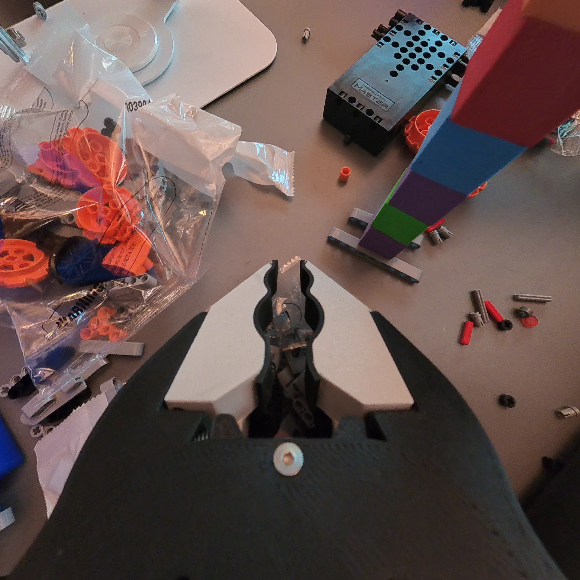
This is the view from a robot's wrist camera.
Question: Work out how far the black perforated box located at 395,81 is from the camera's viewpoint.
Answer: It's roughly 18.1 centimeters from the lens.

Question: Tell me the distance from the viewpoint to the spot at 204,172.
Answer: I'd say 14.8 centimeters.

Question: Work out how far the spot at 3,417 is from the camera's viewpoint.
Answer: It's roughly 15.0 centimeters from the lens.

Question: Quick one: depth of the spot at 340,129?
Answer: The spot at 340,129 sits about 19.8 centimeters away.

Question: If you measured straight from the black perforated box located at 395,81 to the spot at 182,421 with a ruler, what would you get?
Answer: Close to 24.6 centimeters.

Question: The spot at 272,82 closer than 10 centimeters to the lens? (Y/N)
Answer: N

